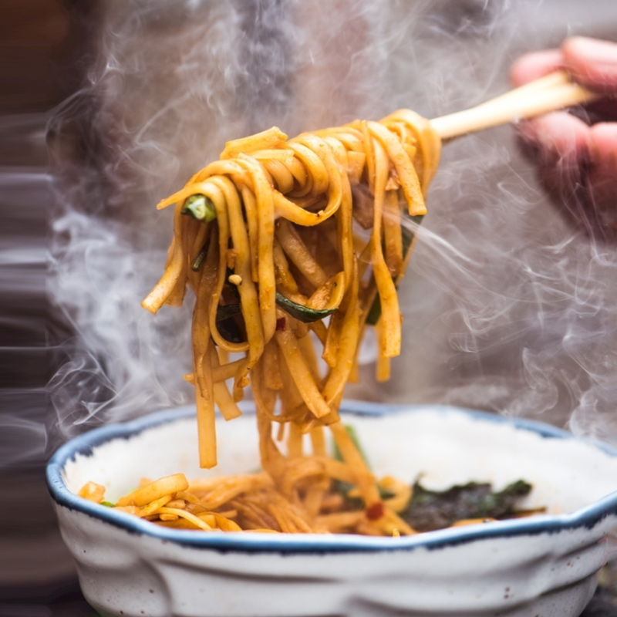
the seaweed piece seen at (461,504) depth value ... 38.4cm
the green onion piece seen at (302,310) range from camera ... 31.4cm
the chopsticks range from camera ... 34.4cm
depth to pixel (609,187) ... 36.8cm
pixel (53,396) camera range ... 38.4cm
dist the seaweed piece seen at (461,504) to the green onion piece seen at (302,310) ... 11.5cm
